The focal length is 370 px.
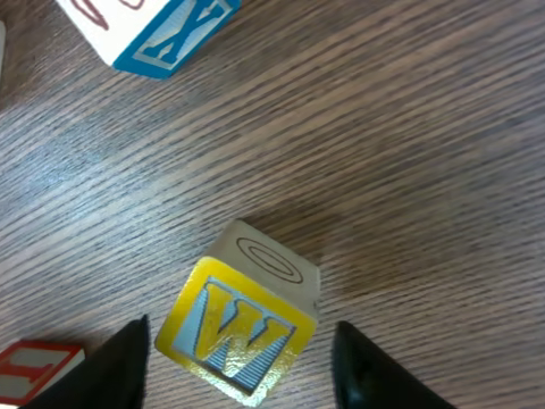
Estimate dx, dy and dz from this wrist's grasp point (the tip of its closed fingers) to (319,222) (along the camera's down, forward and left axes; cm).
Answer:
(-2.9, 1.3, -2.2)

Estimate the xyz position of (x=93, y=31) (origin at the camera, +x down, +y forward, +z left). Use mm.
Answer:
(-37, 75, 38)

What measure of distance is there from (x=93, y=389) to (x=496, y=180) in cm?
10.3

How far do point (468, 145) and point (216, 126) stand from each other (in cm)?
6.7

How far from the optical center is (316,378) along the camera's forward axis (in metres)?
0.119

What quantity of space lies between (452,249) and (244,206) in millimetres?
59

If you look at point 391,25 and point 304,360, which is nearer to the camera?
point 391,25

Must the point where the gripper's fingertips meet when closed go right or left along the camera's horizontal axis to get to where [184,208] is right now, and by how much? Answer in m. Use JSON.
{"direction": "left", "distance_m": 0.019}

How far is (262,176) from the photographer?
10.7 centimetres

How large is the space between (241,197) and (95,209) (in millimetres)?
49

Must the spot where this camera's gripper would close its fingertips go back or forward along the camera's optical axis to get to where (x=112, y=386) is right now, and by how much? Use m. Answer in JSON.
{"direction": "back", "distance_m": 0.027}

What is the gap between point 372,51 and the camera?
96 mm

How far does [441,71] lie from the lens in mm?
95

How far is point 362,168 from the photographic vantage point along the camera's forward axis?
0.103 metres

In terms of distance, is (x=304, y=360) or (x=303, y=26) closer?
(x=303, y=26)

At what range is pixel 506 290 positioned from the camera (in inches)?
4.15

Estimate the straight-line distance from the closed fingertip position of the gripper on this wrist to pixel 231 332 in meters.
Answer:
0.012

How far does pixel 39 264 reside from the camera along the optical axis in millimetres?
124

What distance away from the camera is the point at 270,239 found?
0.109 metres

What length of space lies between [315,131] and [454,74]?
3.7 centimetres

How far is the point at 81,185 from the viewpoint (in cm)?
11.5

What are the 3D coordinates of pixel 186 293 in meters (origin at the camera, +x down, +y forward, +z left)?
(0.021, 0.083, 0.020)

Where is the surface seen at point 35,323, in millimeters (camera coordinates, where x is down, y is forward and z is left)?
(45, 130, 89)

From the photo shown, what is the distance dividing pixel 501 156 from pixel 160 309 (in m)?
0.109
